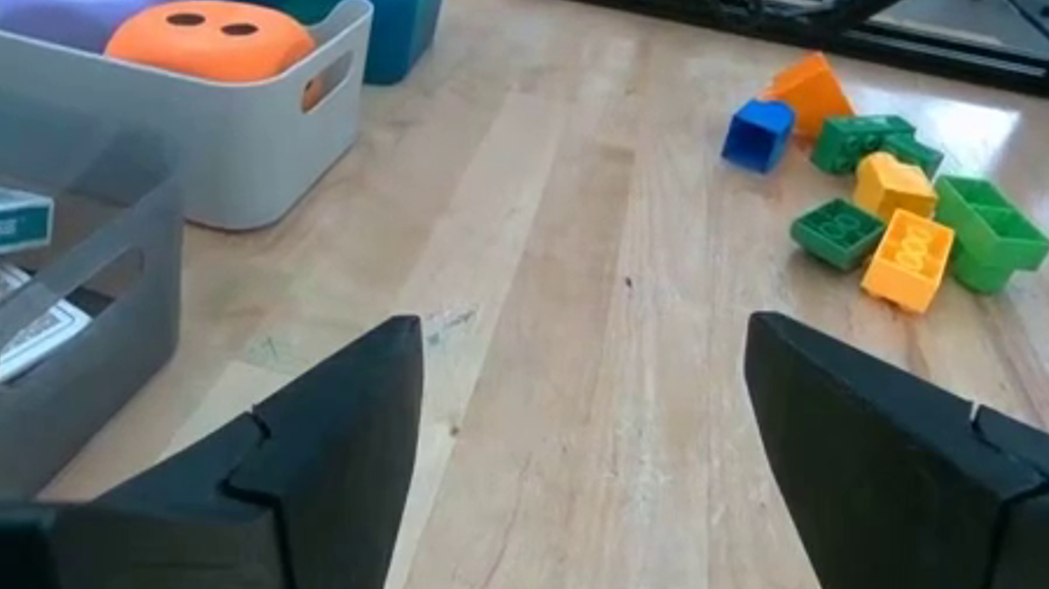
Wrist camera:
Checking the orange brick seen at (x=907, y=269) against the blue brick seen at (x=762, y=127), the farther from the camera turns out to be the blue brick.
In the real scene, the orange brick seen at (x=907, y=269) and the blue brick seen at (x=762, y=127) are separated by 0.14 m, point to point.
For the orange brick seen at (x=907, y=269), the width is 0.03 m.
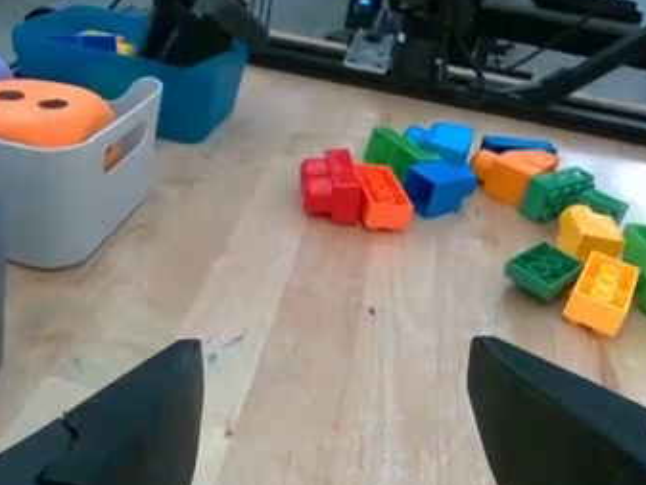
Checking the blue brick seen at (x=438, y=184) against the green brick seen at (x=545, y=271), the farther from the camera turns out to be the blue brick.
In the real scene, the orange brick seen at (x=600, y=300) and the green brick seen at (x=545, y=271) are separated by 0.04 m, point to point.
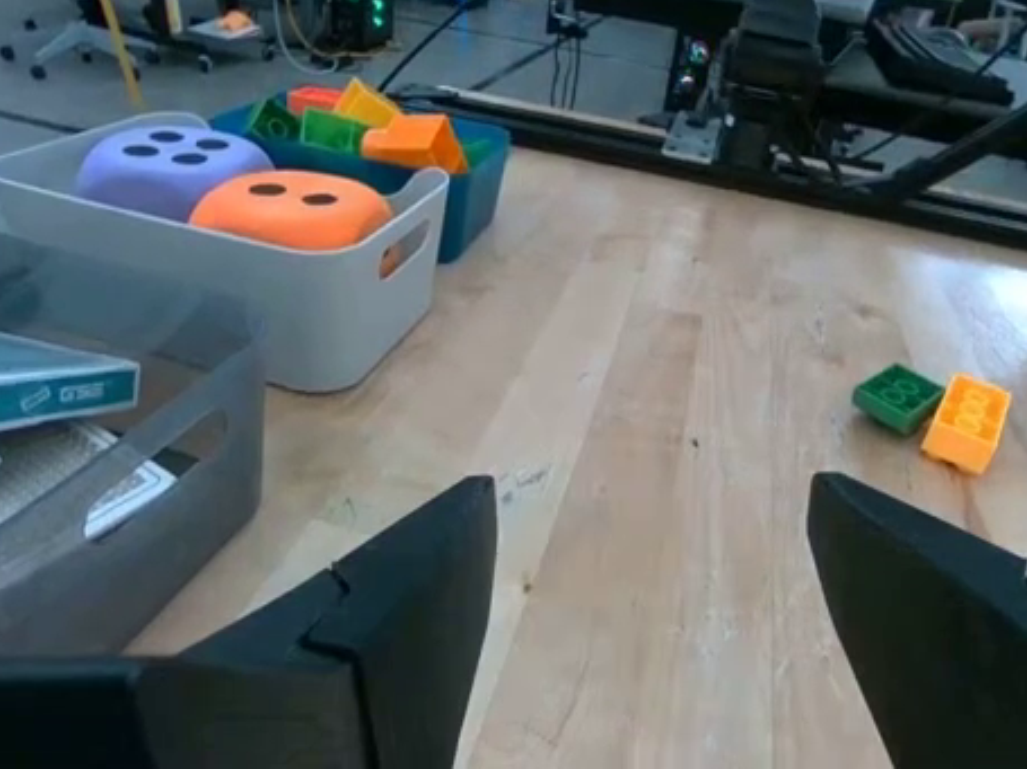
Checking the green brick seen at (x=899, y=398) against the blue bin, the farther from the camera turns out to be the blue bin.
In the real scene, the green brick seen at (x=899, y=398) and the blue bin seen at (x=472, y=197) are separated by 0.30 m, point to point.
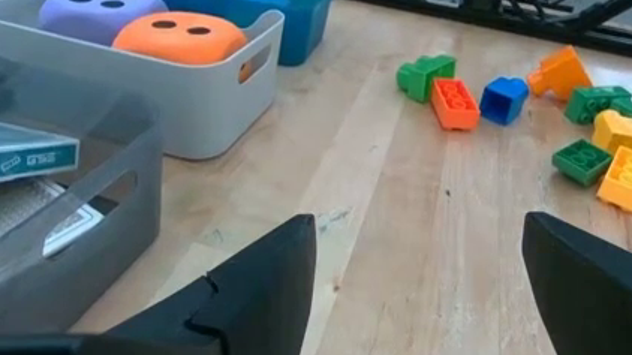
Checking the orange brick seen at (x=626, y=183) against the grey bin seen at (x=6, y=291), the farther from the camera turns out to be the orange brick.
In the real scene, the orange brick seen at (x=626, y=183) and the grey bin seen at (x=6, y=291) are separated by 0.40 m, point to point.
